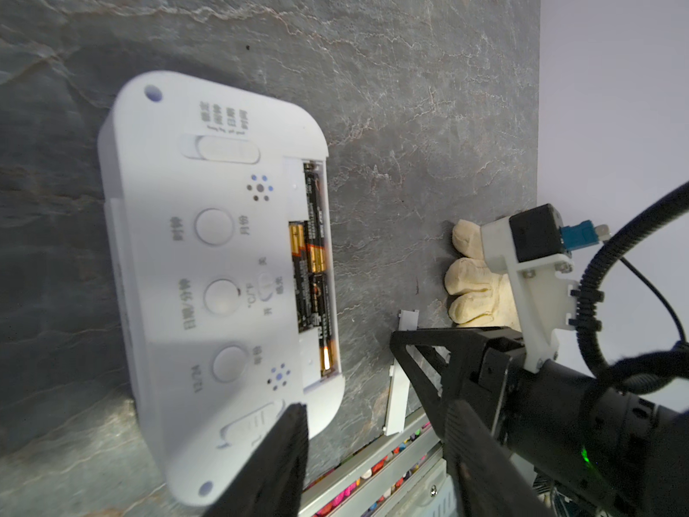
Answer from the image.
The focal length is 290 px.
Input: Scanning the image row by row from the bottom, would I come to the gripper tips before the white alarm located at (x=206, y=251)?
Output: Yes
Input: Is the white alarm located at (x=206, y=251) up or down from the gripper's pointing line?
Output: Up
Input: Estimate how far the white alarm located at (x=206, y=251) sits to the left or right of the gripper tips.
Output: Left: 2.1 inches
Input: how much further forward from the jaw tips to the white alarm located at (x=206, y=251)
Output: Roughly 0.9 inches
